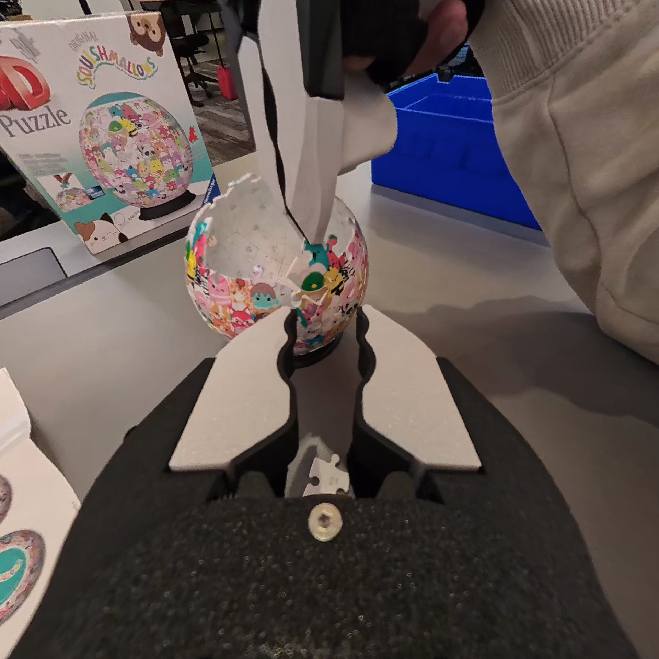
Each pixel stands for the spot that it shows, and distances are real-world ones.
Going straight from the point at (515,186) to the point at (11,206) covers 214.0 centimetres.
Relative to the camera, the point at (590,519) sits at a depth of 16.1 centimetres.
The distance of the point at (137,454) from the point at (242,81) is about 16.3 centimetres.
